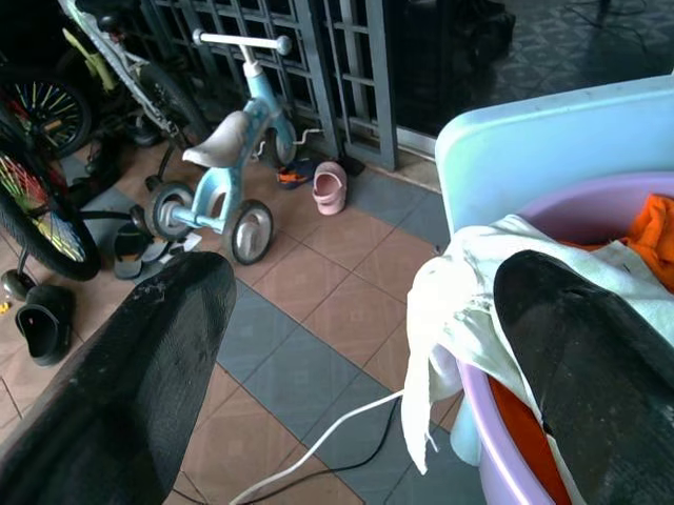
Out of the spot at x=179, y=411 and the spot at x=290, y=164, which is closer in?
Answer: The spot at x=179, y=411.
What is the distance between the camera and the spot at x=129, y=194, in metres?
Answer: ~1.43 m.
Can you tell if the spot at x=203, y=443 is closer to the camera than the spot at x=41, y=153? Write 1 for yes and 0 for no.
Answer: 1
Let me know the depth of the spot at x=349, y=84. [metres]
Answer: ~1.18 m.
